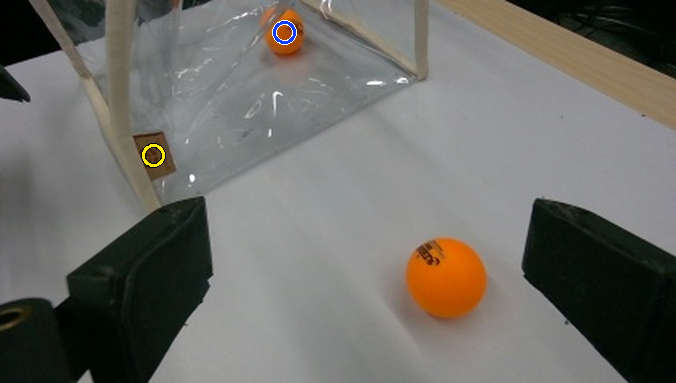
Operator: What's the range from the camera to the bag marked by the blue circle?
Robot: approx. 0.324 meters
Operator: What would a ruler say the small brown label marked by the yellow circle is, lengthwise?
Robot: approx. 0.028 meters
